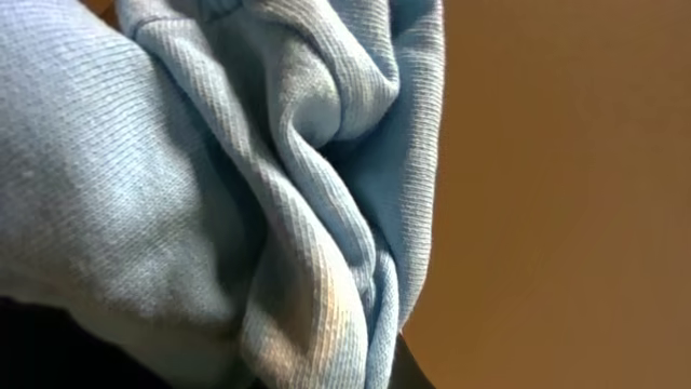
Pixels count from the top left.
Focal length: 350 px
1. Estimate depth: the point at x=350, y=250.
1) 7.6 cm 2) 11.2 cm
1
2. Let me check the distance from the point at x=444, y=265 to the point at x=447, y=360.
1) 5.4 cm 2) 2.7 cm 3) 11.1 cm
3
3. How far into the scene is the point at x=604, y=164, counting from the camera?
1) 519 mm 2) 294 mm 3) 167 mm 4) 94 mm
2
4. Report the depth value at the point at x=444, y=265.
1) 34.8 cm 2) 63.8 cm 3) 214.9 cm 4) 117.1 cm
1
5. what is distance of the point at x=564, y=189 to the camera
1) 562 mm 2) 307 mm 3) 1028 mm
2
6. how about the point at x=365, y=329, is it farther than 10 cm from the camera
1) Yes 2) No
2
